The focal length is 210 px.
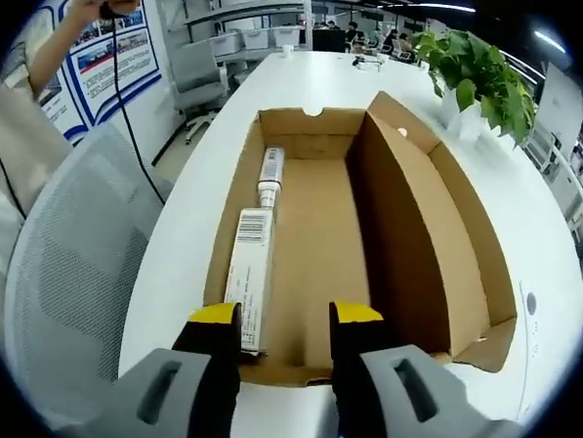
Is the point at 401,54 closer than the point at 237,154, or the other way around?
the point at 237,154

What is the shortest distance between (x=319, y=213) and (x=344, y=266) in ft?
0.241

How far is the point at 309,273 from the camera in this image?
0.207 metres

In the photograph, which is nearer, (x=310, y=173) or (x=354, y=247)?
(x=354, y=247)

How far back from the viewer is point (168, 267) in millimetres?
217

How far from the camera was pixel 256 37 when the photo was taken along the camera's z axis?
150.3 cm

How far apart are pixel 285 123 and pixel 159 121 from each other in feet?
6.455

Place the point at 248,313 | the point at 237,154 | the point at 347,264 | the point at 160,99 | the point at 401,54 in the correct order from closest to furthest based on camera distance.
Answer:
the point at 248,313, the point at 347,264, the point at 237,154, the point at 160,99, the point at 401,54

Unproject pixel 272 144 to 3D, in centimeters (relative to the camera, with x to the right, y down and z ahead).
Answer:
(-2.7, -11.1, 29.1)

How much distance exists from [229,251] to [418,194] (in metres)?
0.168

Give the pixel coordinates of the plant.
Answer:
[479,70]

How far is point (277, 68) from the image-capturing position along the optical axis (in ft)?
2.419

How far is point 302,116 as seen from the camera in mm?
255

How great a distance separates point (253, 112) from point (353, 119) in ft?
0.925

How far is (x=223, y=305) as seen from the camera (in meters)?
0.099

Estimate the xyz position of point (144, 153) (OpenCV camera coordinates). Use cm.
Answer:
(-132.0, -57.7, 143.1)

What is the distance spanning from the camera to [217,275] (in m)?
0.133

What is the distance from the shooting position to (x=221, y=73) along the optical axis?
1.491m
